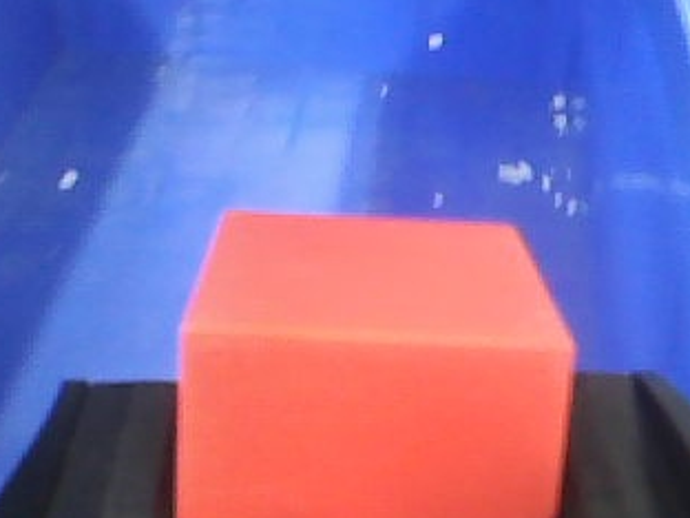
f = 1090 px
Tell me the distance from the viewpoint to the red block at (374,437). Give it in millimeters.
The camera is 98 millimeters from the red block at (374,437).
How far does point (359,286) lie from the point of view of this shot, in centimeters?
Depth: 10.2 centimeters.
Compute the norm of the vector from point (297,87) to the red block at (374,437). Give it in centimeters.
My estimate is 55.3 centimeters.
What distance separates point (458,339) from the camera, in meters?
Depth: 0.095 meters.
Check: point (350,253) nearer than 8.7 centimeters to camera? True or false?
False.
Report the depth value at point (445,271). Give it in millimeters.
The camera is 108 millimeters from point (445,271).
